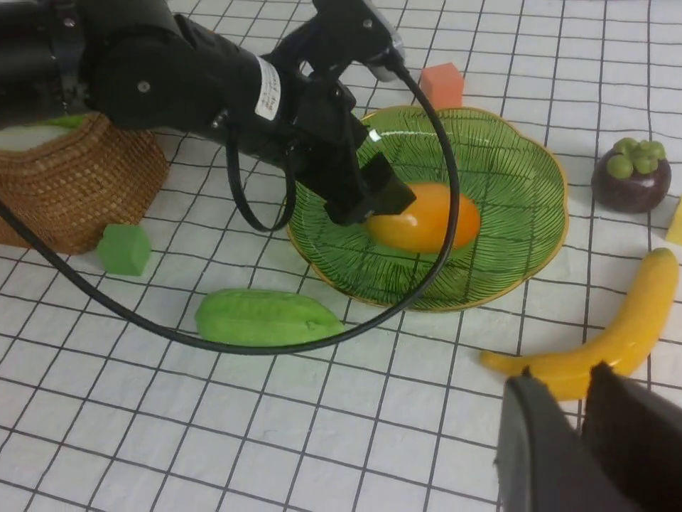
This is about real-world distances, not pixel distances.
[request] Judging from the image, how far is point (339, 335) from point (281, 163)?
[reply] 0.149 m
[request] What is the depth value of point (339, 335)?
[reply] 0.496 m
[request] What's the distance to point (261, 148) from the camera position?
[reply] 0.396 m
